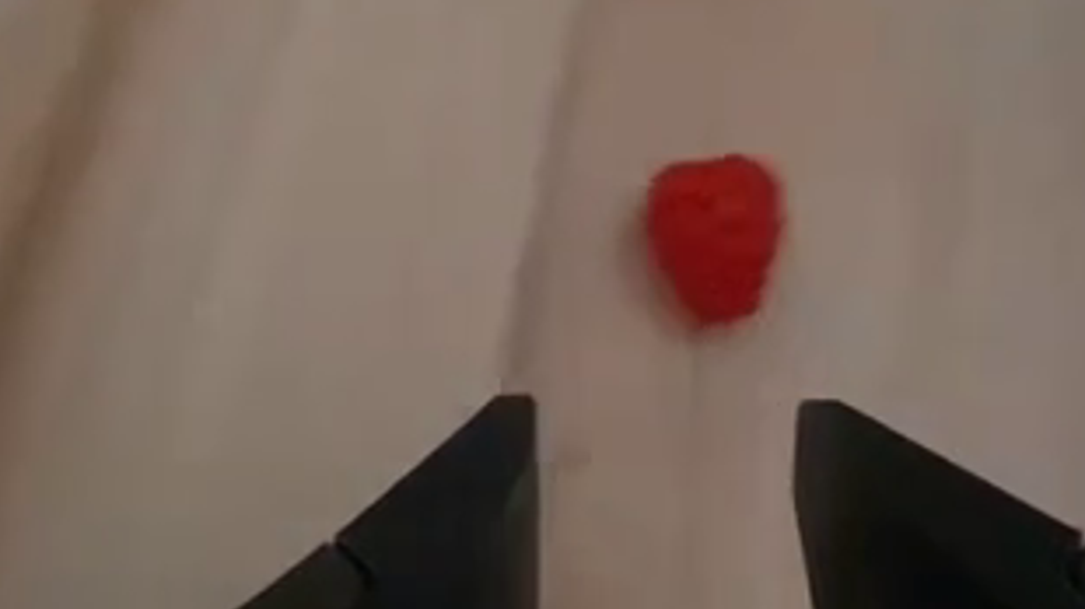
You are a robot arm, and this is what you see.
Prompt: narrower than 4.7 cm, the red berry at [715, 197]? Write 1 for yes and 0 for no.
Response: 1

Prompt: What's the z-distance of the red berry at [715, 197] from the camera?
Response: Depth: 18 cm.

